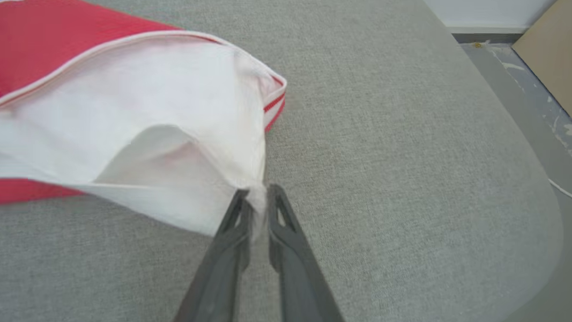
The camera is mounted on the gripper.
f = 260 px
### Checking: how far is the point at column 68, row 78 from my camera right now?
I'd say 136 millimeters.

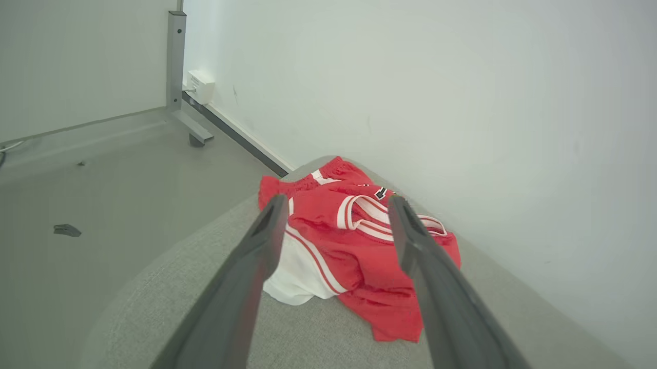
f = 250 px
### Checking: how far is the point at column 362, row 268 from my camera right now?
I'd say 248 millimeters.

